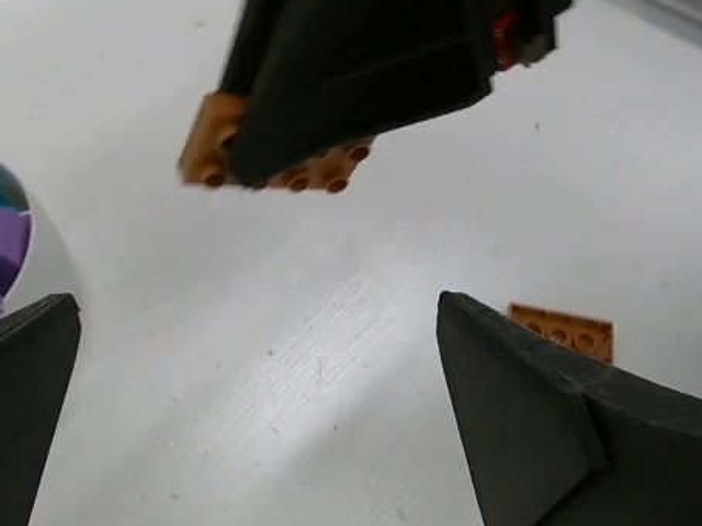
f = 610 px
Left of the end effector or right of it, where's the small orange lego at (583, 333)? Reply in plain English.
Right.
Ignoring left-right and up-down, how far ahead of the fingers along the tool axis is the small orange lego at (583, 333)? Answer in inches. Reply in plain English.
Still 4.4 in.
